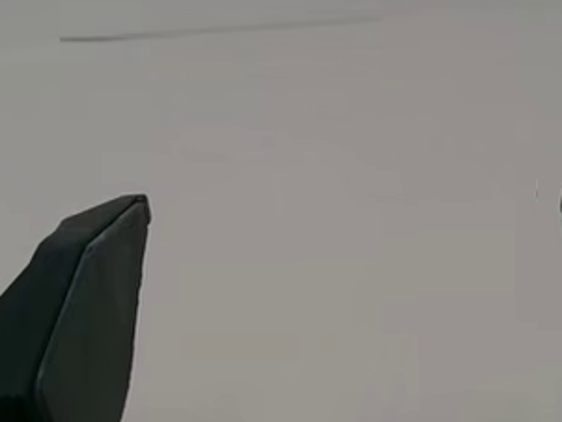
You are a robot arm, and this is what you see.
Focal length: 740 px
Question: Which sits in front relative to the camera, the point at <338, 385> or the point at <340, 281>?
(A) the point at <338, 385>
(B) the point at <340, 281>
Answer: A

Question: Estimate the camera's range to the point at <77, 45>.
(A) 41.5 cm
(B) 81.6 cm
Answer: A

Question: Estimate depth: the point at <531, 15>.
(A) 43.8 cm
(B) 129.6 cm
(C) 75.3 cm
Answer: A

